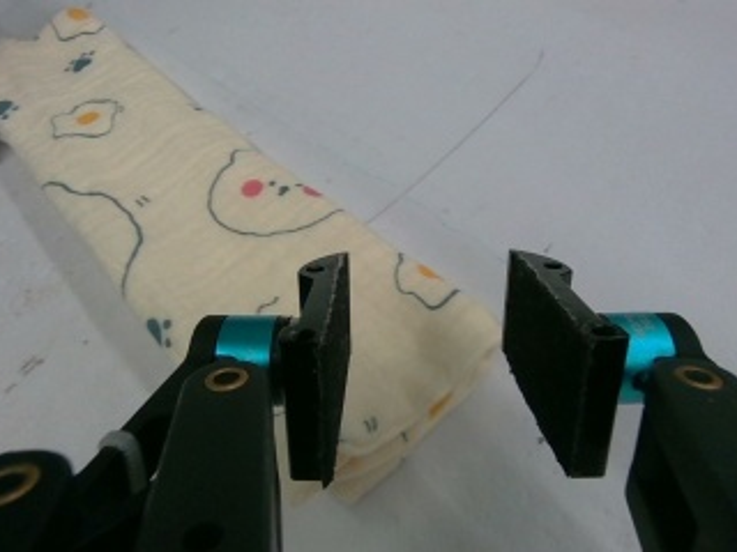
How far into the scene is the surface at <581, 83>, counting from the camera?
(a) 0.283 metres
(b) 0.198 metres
(b) 0.198 metres
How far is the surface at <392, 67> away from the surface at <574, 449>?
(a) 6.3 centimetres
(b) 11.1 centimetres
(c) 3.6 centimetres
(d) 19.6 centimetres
(d) 19.6 centimetres
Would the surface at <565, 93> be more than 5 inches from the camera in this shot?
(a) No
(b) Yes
(b) Yes
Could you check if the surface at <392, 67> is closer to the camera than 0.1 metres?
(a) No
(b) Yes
(a) No
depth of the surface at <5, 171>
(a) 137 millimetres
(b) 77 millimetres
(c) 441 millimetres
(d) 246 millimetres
(d) 246 millimetres
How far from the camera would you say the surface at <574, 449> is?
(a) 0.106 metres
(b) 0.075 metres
(b) 0.075 metres
